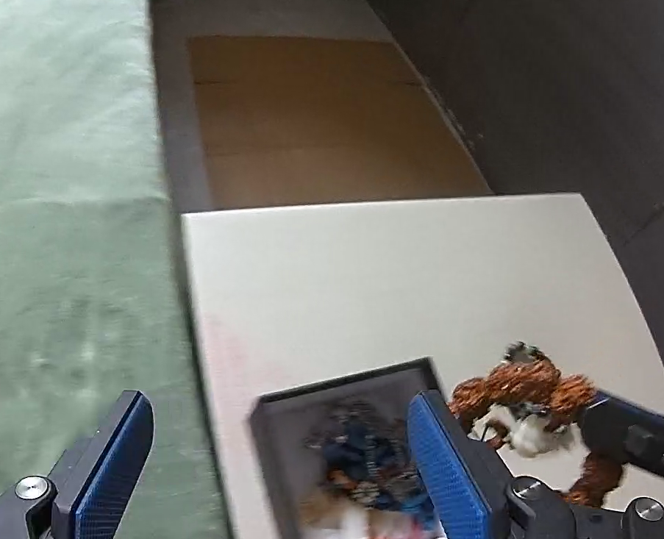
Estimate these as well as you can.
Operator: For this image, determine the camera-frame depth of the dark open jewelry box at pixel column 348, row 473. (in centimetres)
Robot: Somewhere near 25.2 cm.
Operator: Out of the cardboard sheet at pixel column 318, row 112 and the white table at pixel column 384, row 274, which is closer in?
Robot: Closer: the white table
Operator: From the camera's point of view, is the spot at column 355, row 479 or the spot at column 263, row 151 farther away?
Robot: The spot at column 263, row 151 sits farther back.
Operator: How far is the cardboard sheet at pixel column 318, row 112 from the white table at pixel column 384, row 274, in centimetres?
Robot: roughly 86.2 cm
